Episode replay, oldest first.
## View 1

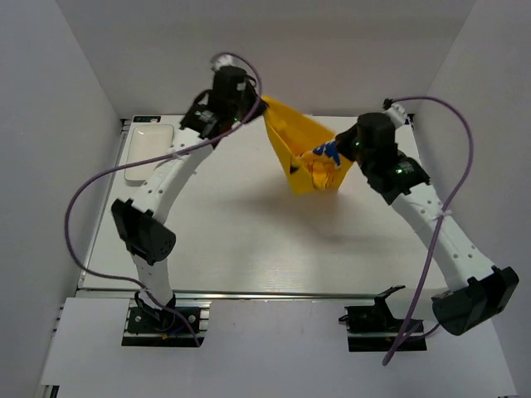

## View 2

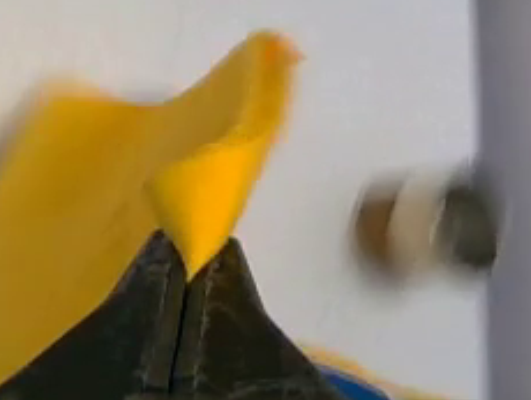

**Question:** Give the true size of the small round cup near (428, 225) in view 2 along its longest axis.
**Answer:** 10.7 cm

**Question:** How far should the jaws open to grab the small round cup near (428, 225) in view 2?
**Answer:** 7.1 cm

